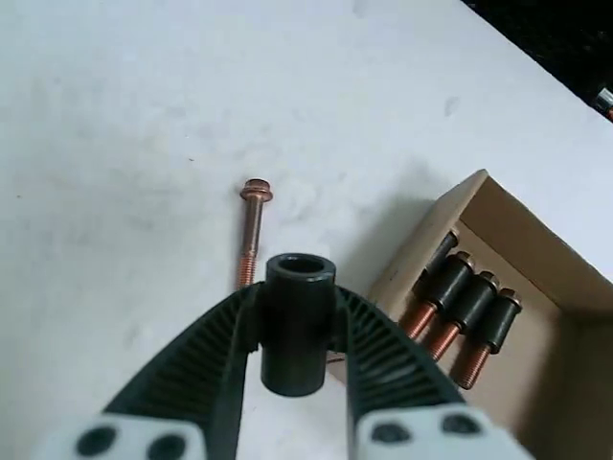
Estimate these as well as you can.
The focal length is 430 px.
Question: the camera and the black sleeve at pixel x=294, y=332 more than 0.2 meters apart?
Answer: no

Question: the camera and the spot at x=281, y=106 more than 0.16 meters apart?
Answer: yes

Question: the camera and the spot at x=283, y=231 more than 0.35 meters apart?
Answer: no

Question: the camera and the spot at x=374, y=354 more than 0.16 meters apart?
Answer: no

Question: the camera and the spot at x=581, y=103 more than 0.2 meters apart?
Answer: yes

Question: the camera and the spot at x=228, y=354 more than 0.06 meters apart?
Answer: yes

